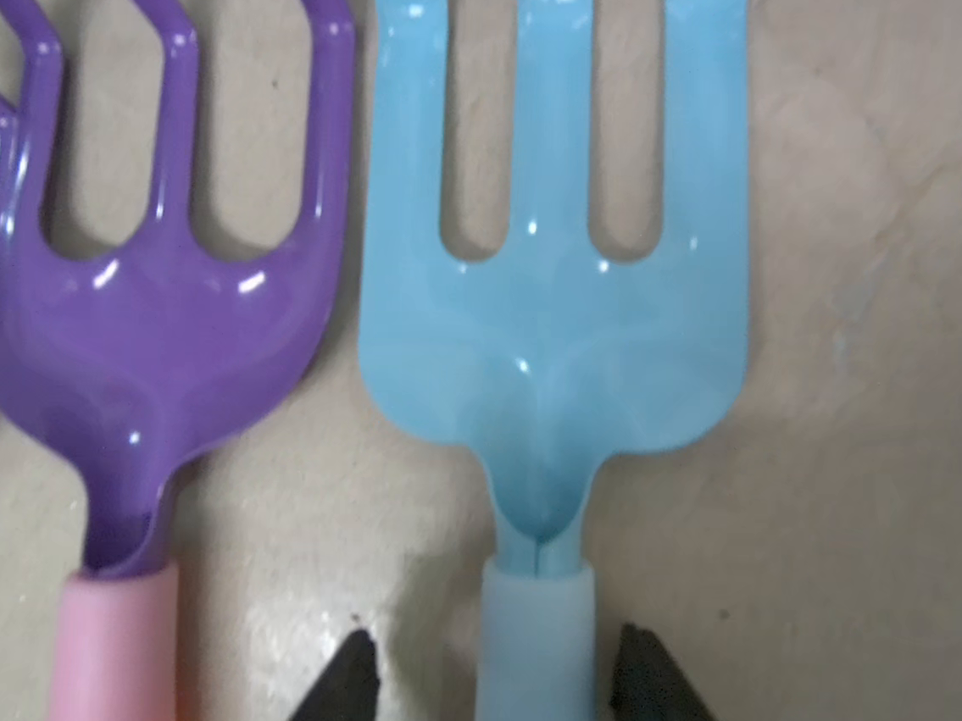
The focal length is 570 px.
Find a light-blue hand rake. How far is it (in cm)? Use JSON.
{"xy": [552, 356], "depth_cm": 9.7}
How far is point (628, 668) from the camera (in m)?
0.091
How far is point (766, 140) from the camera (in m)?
0.101
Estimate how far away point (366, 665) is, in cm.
9.1
